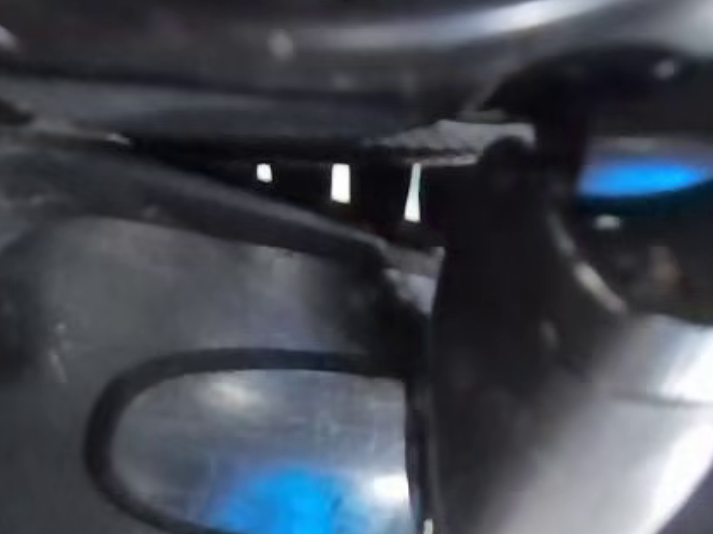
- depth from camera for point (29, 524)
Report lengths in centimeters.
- About 11.1 cm
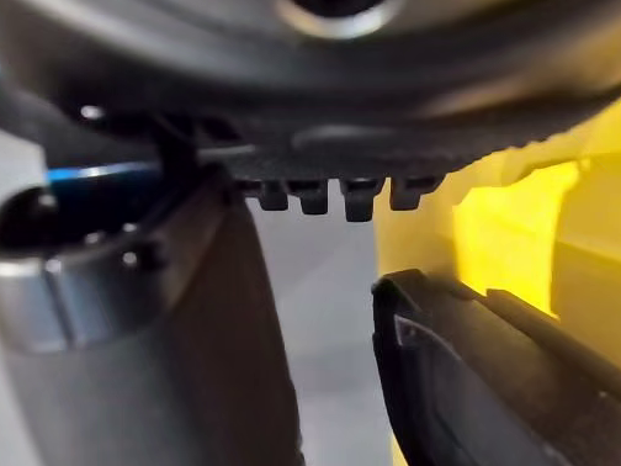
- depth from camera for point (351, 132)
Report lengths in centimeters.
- About 6.2 cm
